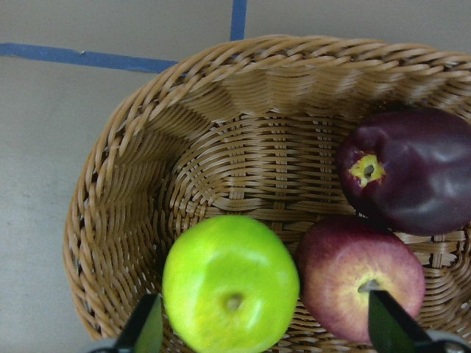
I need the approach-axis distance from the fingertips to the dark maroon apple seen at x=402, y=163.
34 millimeters.

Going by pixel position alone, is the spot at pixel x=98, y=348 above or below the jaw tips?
In the image, the spot at pixel x=98, y=348 is below the jaw tips.

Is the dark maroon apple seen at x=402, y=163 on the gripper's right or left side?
Right, as far as I can tell.

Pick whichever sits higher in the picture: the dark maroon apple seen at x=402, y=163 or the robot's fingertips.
In the picture, the dark maroon apple seen at x=402, y=163 appears higher than the robot's fingertips.

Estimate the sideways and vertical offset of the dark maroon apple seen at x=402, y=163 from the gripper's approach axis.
It's 79 millimeters right and 61 millimeters up in the gripper's frame.

